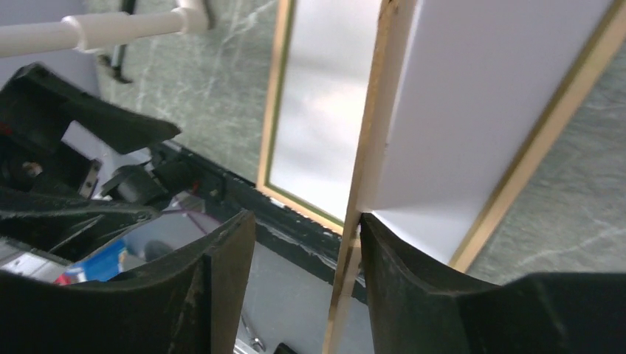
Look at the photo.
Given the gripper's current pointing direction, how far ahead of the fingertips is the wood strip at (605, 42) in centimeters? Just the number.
18.6
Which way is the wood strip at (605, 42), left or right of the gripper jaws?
right
